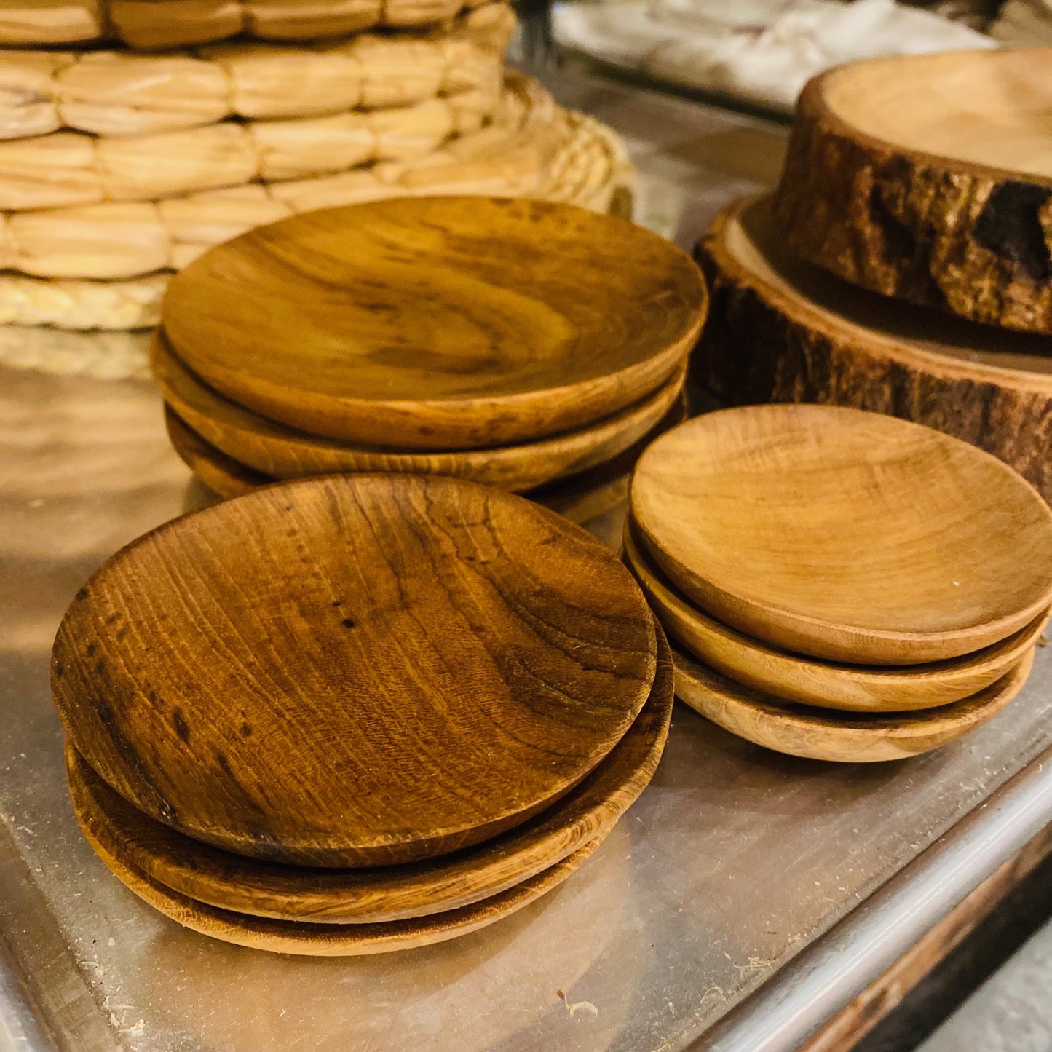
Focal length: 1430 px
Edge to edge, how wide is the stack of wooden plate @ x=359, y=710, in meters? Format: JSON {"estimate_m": 0.148}
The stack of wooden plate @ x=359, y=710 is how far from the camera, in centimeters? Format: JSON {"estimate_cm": 35.4}
